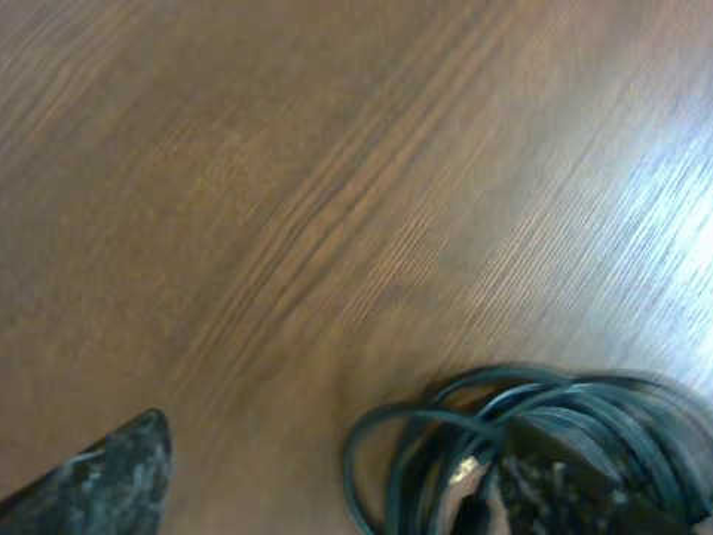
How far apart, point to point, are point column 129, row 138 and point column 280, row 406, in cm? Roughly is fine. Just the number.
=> 16
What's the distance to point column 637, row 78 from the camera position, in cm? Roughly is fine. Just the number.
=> 26
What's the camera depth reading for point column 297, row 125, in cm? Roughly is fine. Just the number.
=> 25
